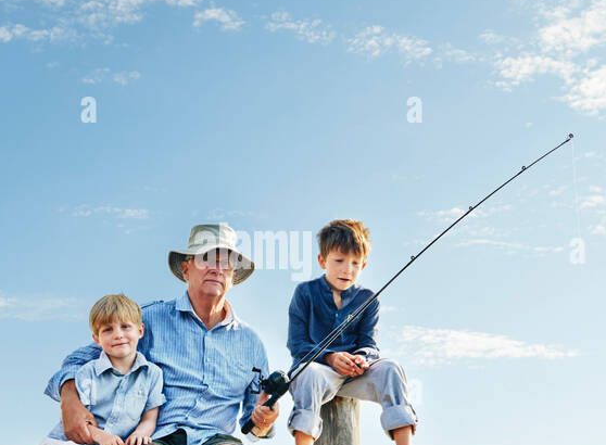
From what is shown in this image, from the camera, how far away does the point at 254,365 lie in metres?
6.16

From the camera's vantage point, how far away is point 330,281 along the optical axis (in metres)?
6.92

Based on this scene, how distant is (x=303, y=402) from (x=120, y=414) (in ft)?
4.46

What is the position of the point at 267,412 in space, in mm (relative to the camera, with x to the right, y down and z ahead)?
(-224, 1206, 6137)

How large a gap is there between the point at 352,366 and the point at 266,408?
0.77 meters

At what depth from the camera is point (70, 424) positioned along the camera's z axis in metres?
5.48

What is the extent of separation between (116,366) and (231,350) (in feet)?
2.53

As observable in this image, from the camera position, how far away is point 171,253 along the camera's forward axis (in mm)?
6523

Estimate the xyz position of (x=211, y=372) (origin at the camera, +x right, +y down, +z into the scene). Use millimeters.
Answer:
(-566, 930, 5993)

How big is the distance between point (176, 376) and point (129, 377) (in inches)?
12.6

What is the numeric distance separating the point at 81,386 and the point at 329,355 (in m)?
1.78

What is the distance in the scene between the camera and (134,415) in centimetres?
566

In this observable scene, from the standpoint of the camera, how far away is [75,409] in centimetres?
552

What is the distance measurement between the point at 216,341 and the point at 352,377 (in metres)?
1.11

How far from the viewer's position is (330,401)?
6938mm

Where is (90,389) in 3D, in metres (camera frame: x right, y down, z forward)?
(-1.24, 0.98, 5.66)

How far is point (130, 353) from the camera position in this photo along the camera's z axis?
573cm

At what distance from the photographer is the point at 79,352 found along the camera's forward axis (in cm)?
581
